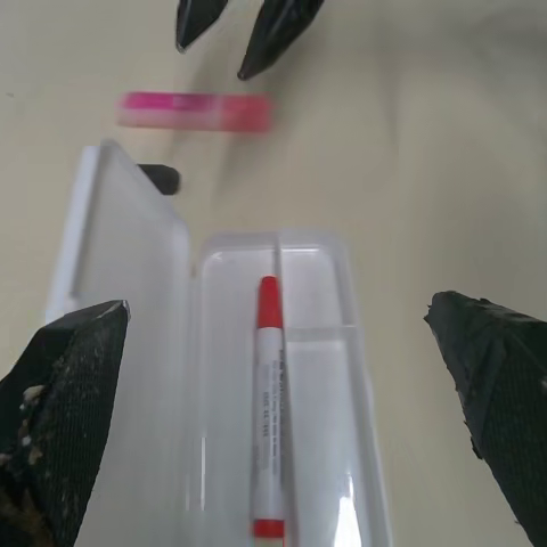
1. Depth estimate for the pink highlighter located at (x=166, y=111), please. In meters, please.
0.321 meters
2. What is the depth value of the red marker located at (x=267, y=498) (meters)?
0.201 meters
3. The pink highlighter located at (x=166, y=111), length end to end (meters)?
0.113 meters
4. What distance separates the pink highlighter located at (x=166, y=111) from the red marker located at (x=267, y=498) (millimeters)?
258 millimeters
